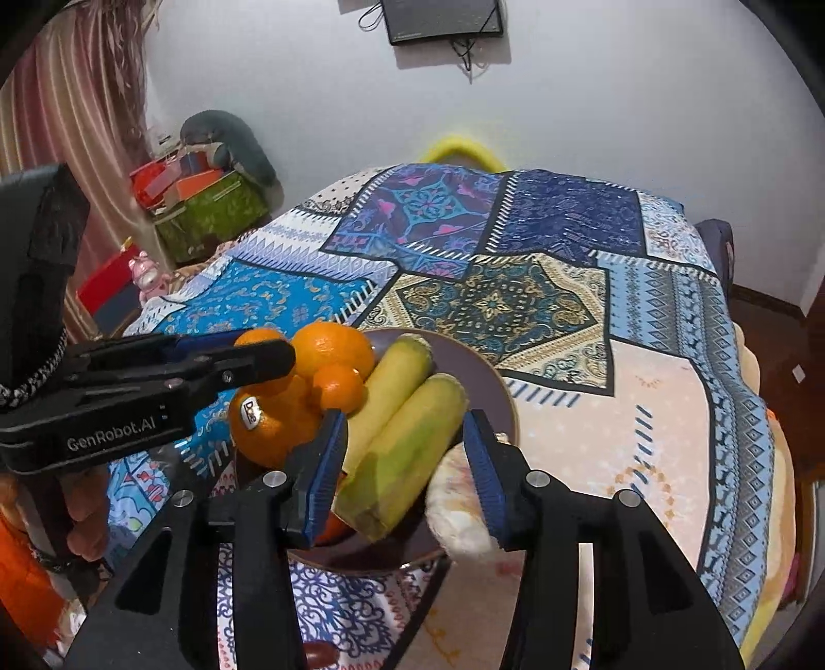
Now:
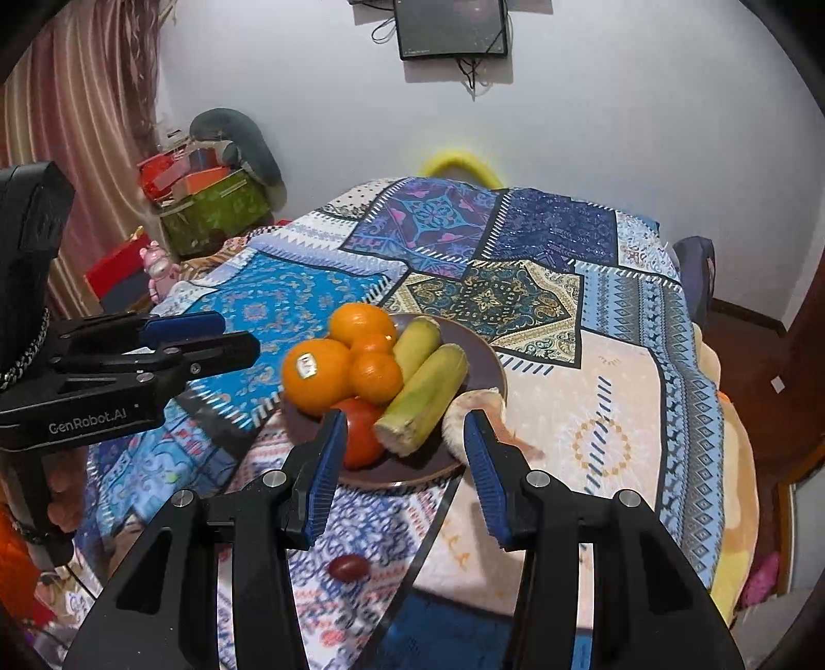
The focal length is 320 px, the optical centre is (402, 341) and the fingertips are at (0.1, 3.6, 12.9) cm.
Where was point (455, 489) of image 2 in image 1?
[443, 574]
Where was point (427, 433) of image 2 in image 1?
[404, 512]
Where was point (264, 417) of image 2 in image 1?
[219, 465]
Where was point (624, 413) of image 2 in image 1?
[667, 455]
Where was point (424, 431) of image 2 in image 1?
[398, 511]
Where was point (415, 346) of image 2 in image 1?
[396, 379]
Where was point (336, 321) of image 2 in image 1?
[298, 348]
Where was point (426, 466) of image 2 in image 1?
[406, 545]
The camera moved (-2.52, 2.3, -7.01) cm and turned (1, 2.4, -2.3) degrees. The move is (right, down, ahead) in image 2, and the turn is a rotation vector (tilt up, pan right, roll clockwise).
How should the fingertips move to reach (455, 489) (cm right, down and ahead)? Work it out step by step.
In image 1: (443, 574)
Lens distortion: too large to triangulate
Depth by eye ≈ 20.8 cm
Right of the camera ≈ 3.8 cm
Down from the camera ≈ 10.6 cm
Offset = (right, down, depth) - fingertips = (3.8, 10.6, 20.8) - (0.1, 3.6, 12.9) = (3.7, 7.0, 7.9) cm
Between the fingers? no
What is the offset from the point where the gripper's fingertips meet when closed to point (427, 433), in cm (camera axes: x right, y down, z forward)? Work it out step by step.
In image 1: (404, 512)
Lens distortion: too large to triangulate
Depth by eye ≈ 20.0 cm
Right of the camera ≈ 1.6 cm
Down from the camera ≈ 5.9 cm
Offset = (right, down, depth) - fingertips = (1.6, 5.9, 20.0) - (0.1, 3.6, 12.9) = (1.5, 2.3, 7.1) cm
Between the fingers? no
